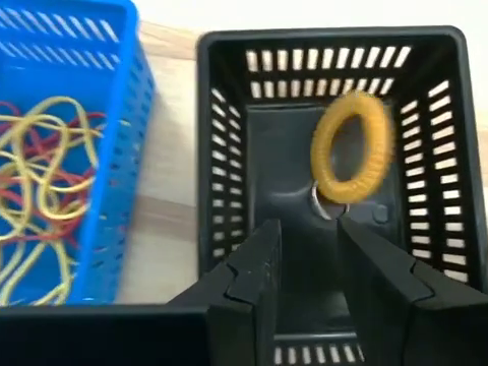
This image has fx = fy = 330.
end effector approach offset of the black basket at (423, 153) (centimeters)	6
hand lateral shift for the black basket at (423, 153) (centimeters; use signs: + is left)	-6
